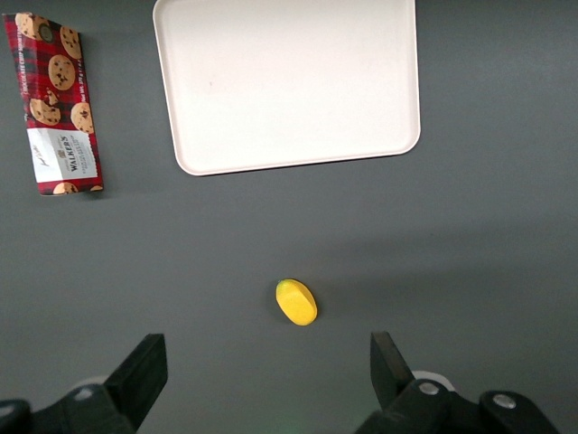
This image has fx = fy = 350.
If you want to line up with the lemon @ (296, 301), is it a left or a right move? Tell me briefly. Hmm, right.
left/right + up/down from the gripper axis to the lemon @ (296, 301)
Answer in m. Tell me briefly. Shift 0.022 meters right and 0.141 meters down.
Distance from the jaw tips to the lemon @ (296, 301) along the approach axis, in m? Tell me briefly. Looks like 0.382 meters.
